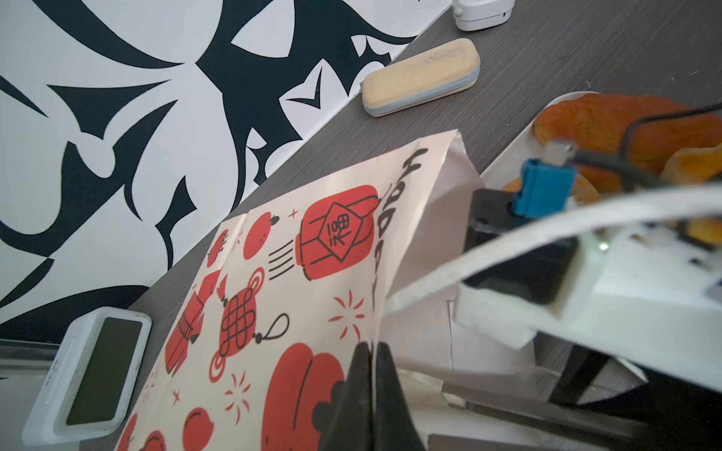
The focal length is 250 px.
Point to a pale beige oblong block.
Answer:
(422, 73)

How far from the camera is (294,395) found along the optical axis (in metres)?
0.123

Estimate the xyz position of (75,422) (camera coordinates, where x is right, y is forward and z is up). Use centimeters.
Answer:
(-33.0, 28.3, -21.7)

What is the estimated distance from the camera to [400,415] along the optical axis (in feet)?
0.209

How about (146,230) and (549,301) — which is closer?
(549,301)

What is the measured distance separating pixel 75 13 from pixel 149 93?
0.085m

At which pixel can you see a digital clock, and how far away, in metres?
(98, 371), 0.311 metres

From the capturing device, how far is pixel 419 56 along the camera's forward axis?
38.2cm

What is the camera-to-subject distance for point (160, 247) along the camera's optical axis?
0.440 metres

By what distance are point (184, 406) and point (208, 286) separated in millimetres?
87

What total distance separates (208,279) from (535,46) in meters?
0.509

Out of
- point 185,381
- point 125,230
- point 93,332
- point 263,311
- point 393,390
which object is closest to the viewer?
point 393,390

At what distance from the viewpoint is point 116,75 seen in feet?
1.016

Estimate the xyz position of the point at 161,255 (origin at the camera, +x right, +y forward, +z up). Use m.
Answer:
(-0.371, 0.447, -0.066)

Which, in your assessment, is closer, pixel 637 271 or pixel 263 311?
pixel 637 271

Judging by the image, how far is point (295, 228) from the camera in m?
0.186

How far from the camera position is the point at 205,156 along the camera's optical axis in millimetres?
412

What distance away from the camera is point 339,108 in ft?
1.669

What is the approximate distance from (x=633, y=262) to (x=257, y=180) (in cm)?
50.8

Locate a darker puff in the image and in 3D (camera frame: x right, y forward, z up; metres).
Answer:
(608, 121), at (0.226, 0.237, 0.083)
